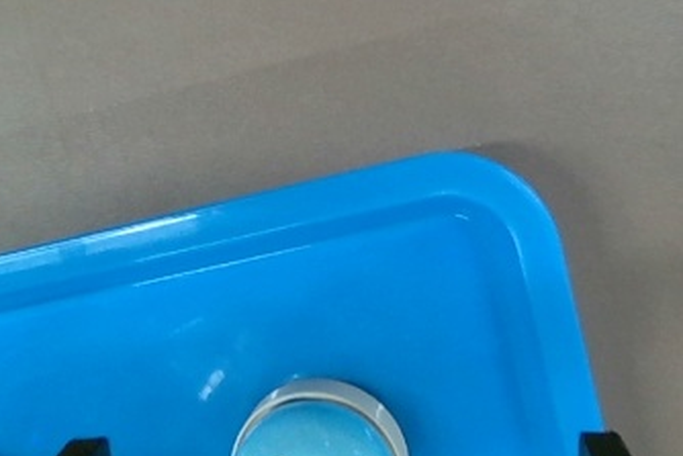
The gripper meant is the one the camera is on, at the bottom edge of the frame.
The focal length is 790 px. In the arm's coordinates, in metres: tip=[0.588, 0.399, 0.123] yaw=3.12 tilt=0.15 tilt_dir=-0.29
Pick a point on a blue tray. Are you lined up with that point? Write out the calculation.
Blue tray: at (407, 281)
Where the gripper would land: (414, 300)
Gap right in the image: about -0.002 m
Gap up in the image: about 0.007 m
Image right, in the arm's axes = (cos(yaw), sin(yaw)) = (cos(3.12), sin(3.12)) = (-1.000, 0.022)
Image up, in the arm's axes = (-sin(yaw), cos(yaw)) = (-0.022, -1.000)
Move = gap right * image right + gap up * image up = -0.002 * (-1.000, 0.022) + 0.007 * (-0.022, -1.000) = (0.002, -0.007) m
Target = tip + move = (0.588, 0.399) + (0.002, -0.007) = (0.590, 0.392) m
Length of the move = sqrt(0.002^2 + (-0.007)^2) = 0.007 m
Lined up (within 0.02 m)? 0.007 < 0.02, so yes
